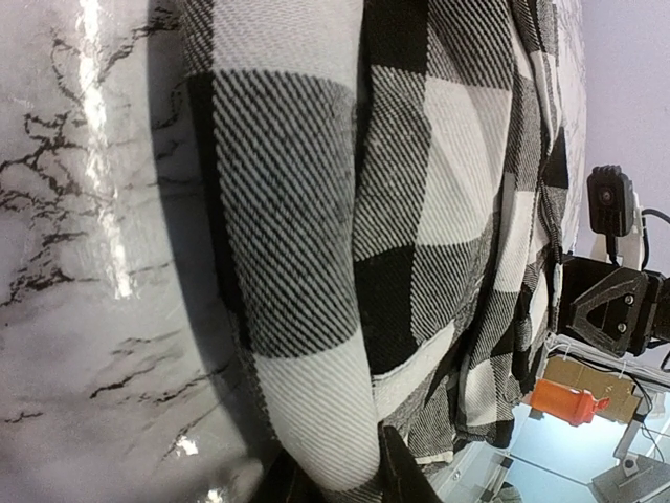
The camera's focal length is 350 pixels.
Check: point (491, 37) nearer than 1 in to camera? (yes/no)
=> No.
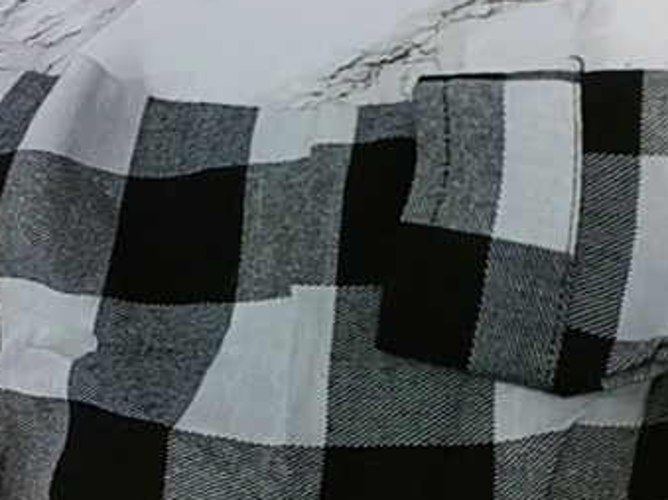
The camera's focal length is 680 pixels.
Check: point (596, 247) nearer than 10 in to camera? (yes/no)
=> Yes.
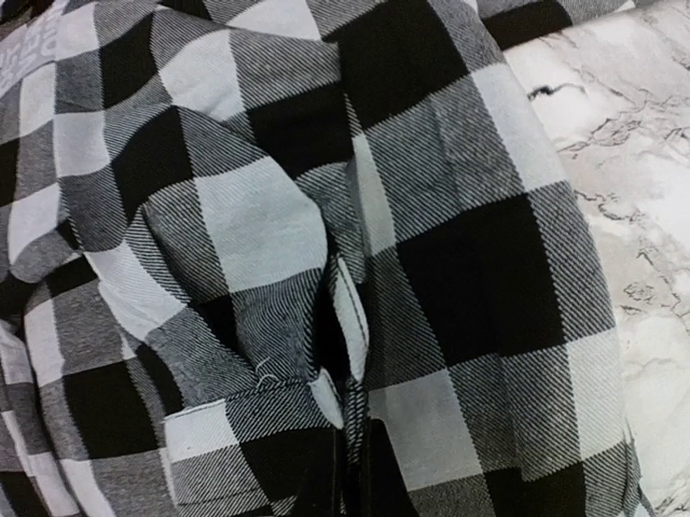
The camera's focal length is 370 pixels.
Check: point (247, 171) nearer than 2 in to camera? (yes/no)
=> No.
